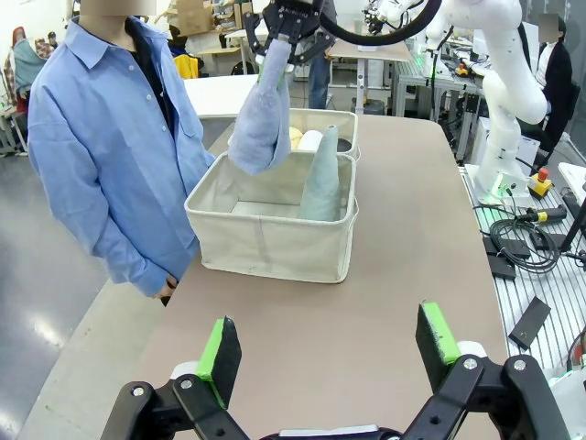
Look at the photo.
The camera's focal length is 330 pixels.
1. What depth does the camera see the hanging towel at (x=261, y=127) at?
The picture puts the hanging towel at (x=261, y=127) at a depth of 0.44 meters.
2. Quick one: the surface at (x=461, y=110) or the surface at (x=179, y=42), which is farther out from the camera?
Between the surface at (x=179, y=42) and the surface at (x=461, y=110), the greater distance from the camera belongs to the surface at (x=179, y=42).
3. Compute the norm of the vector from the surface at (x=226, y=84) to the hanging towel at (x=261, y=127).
The segment joining the surface at (x=226, y=84) and the hanging towel at (x=261, y=127) has a length of 1.36 meters.
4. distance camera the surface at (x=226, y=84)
The surface at (x=226, y=84) is at a depth of 1.62 meters.
